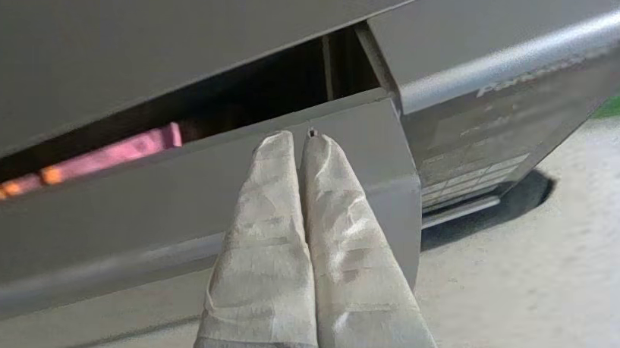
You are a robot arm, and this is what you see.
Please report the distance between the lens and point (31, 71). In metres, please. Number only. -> 0.17
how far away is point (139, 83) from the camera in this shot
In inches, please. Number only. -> 7
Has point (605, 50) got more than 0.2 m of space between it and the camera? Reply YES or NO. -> NO
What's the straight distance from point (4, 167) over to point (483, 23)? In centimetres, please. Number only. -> 17
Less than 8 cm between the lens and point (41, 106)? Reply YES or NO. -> NO
